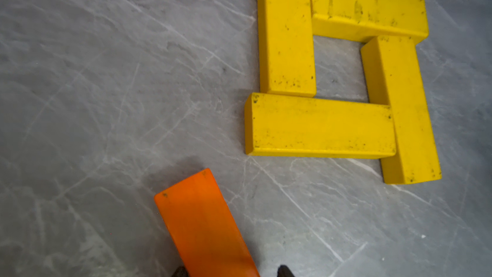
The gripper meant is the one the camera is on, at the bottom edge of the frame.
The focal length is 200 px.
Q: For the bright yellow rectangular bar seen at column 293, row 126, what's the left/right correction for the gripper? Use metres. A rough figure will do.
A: About 0.03 m right.
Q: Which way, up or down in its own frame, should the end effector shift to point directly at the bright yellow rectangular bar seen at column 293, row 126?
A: In the tool frame, pointing straight at the bright yellow rectangular bar seen at column 293, row 126 requires the gripper to move up.
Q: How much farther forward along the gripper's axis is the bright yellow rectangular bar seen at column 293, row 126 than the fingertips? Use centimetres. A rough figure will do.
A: The bright yellow rectangular bar seen at column 293, row 126 is 4 cm ahead.
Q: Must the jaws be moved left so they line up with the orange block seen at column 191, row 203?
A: yes
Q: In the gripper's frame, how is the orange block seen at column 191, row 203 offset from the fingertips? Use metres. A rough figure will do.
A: In the tool frame, the offset from the fingertips to the orange block seen at column 191, row 203 is 0.02 m left, 0.03 m up and 0.01 m forward.
